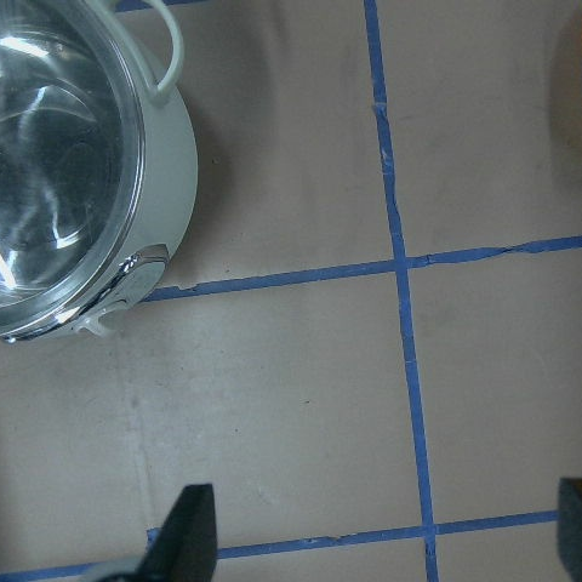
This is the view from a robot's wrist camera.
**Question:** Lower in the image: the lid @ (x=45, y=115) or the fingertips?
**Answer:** The fingertips.

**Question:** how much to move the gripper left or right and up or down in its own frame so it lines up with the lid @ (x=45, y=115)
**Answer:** Left 23.6 cm / up 16.6 cm.

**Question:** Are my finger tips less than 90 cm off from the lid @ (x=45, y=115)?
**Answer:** Yes.

